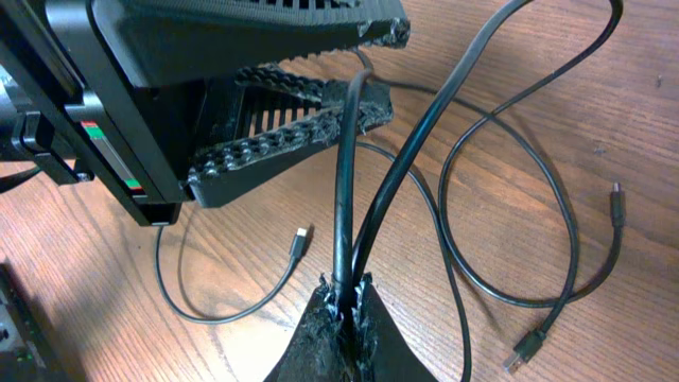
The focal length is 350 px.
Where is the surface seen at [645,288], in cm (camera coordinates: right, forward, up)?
(20.4, 22.5, -6.5)

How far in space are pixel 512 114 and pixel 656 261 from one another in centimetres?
14.6

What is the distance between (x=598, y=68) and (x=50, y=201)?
68.8cm

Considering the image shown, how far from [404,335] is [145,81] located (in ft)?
0.837

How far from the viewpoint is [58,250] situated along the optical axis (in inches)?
18.04

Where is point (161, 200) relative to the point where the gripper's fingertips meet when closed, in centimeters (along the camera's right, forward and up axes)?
(-5.8, 2.0, 3.1)

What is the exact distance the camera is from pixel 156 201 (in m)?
0.115

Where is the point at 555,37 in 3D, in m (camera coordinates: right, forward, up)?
(0.197, 0.306, 0.136)

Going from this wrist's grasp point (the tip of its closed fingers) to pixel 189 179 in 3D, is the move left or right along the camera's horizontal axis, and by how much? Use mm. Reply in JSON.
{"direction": "left", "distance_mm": 48}

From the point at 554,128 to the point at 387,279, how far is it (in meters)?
0.185

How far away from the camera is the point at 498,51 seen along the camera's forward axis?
322 mm

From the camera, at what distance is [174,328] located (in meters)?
0.351

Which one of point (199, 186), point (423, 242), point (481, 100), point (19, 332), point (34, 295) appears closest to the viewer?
point (199, 186)

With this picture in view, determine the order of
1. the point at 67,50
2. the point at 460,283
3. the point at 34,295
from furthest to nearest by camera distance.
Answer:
the point at 34,295 → the point at 460,283 → the point at 67,50

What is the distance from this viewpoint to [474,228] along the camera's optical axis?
27.6 cm

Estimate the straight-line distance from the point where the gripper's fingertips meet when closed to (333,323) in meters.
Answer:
0.016

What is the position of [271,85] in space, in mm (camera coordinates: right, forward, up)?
(-28, 148, 45)

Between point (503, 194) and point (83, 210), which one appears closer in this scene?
point (503, 194)

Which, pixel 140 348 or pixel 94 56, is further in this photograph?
pixel 140 348

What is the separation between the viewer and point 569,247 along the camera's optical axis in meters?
0.248

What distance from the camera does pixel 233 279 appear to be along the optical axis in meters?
0.344

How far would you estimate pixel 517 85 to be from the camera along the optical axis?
304mm

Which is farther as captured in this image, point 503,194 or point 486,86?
point 486,86

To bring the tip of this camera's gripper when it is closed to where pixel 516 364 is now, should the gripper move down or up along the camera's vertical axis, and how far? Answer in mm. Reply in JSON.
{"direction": "down", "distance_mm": 86}

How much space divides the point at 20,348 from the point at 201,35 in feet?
1.636

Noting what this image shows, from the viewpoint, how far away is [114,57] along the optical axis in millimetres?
77

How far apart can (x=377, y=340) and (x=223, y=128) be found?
100mm
